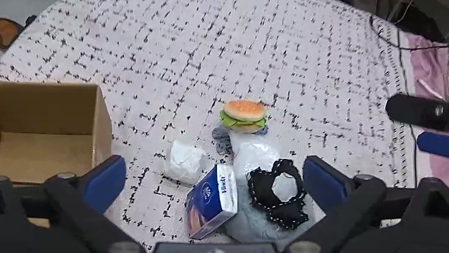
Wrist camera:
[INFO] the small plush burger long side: 54 millimeters.
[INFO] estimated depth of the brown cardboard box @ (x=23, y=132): 332 millimeters.
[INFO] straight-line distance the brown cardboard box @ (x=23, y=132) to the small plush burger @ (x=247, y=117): 278 millimeters.
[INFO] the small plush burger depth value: 343 millimeters.
